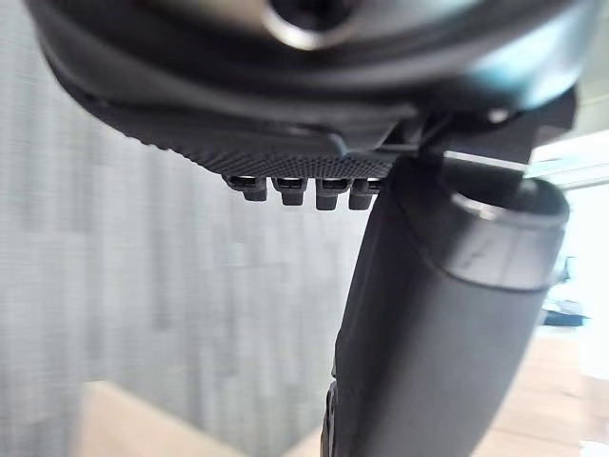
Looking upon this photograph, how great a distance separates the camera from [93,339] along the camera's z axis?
0.551 m

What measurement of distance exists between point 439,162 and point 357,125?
0.050ft

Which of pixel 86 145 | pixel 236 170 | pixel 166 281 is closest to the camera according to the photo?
pixel 236 170

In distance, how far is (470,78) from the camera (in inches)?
1.62

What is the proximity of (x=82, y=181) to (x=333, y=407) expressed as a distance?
0.696 metres

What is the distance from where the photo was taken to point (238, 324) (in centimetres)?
83.5

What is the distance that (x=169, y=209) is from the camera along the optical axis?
704 mm

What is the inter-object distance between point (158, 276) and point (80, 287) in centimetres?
14.9

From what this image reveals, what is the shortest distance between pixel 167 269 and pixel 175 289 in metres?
0.053

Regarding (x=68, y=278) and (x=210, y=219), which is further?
(x=210, y=219)

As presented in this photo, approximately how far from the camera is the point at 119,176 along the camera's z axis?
2.015 ft

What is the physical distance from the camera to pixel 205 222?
780mm

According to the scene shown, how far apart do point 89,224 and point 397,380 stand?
694 mm

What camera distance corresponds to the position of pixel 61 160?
0.533m

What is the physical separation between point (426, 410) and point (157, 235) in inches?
29.13

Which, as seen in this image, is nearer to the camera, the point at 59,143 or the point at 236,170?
the point at 236,170

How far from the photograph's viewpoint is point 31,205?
496 mm

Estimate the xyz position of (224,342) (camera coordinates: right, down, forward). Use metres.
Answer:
(-0.255, 0.274, 0.791)

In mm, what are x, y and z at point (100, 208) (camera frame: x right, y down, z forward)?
(-441, -74, 581)

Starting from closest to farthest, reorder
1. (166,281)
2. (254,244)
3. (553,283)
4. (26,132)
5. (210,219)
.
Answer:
(553,283), (26,132), (166,281), (210,219), (254,244)

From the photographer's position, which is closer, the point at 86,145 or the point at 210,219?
the point at 86,145

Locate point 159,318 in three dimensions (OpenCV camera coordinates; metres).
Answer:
(-0.362, 0.172, 0.659)

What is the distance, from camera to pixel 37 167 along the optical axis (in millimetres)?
505
